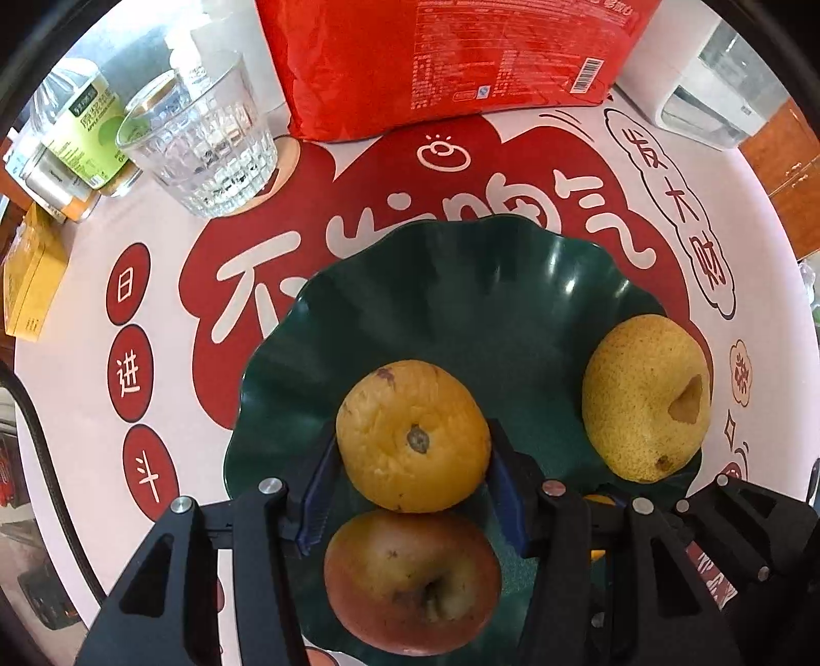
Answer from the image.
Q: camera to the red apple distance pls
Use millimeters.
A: 75
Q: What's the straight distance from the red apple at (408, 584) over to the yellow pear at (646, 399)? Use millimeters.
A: 101
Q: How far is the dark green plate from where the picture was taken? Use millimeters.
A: 137
